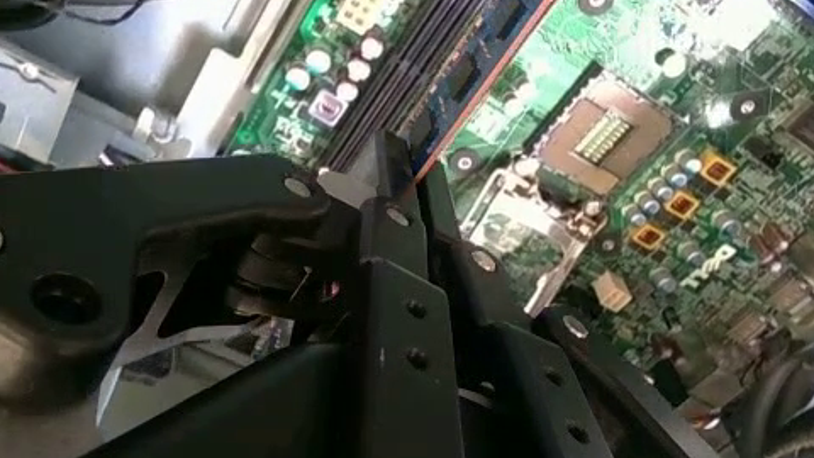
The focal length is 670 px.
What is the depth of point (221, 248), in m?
0.10
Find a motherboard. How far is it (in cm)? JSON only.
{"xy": [641, 24], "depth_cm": 23.0}
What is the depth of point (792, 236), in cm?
28.0
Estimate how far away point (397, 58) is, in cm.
23.0
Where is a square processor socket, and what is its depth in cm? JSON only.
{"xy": [613, 129], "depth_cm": 25.1}
